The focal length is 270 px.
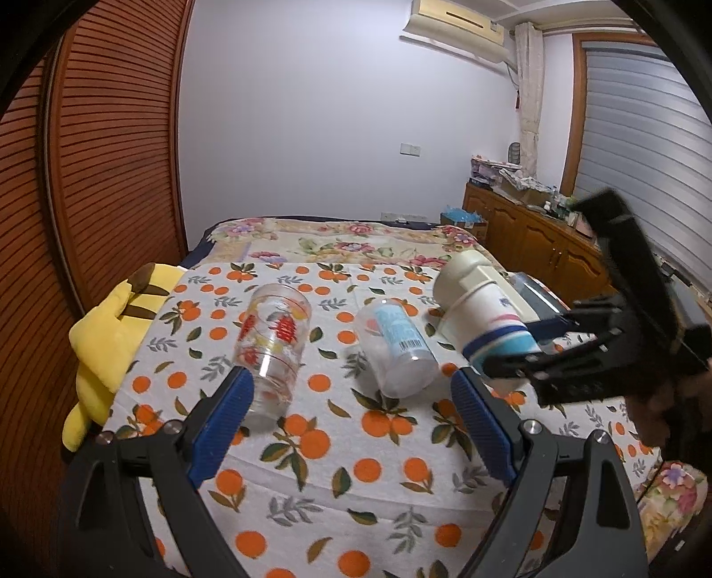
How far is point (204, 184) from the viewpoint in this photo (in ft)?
5.911

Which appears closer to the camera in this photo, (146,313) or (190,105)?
(146,313)

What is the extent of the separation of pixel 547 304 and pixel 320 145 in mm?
1972

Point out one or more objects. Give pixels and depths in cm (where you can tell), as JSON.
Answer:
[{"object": "printed glass", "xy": [274, 351]}, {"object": "orange-print cloth", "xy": [312, 489], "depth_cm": 15.4}, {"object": "louvred wooden door", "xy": [98, 156]}, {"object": "blue label", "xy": [396, 326], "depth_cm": 23.8}, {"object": "yellow plush toy", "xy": [111, 343]}, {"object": "wooden cabinet", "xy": [534, 240], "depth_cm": 145.5}]

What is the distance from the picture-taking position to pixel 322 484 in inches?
6.24

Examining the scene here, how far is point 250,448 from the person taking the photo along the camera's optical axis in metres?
0.173

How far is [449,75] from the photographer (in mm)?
1588

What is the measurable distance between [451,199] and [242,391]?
2.508 metres

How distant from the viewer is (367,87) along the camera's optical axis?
63.44 inches

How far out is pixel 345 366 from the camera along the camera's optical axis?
0.857 ft

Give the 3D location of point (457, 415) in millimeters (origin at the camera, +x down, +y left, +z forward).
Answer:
(110, -95, 221)

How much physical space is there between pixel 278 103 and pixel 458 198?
67.76 inches

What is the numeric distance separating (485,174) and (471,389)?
7.748ft

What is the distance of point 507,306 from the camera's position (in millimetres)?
192

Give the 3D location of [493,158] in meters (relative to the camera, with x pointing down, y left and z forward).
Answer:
(-1.269, -1.291, 2.061)

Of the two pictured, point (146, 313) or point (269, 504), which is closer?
point (269, 504)

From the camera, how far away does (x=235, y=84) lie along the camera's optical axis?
4.616ft

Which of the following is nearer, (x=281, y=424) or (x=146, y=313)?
(x=281, y=424)
